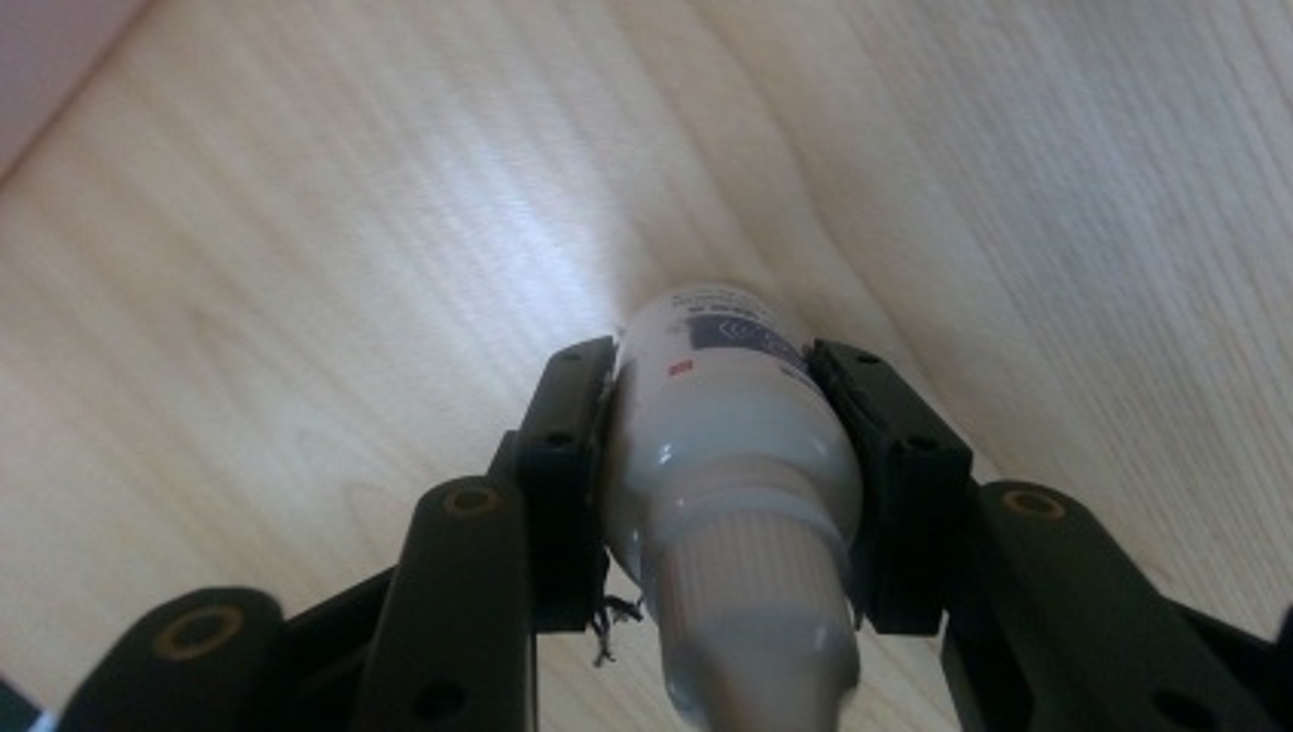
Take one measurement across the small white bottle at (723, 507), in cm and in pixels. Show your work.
True size ≈ 3.0 cm
Opposite edges: (602, 507), (858, 507)
Apparent size = 858 − 602 = 256 px
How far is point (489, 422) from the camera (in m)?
0.135
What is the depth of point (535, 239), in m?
0.121
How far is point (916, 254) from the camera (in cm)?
11.5
